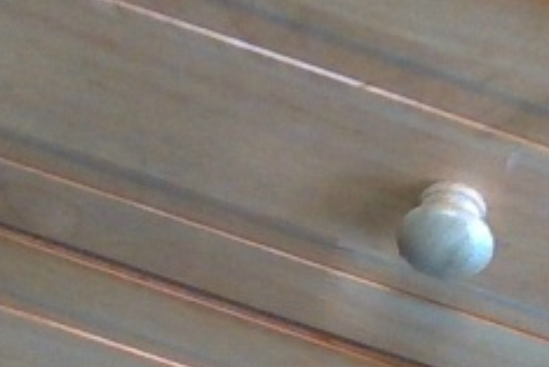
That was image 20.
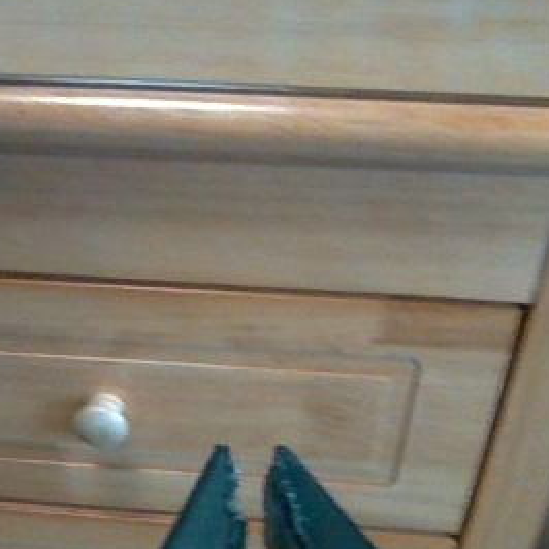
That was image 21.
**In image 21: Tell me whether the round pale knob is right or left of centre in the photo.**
Left

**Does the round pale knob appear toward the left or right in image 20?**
Right

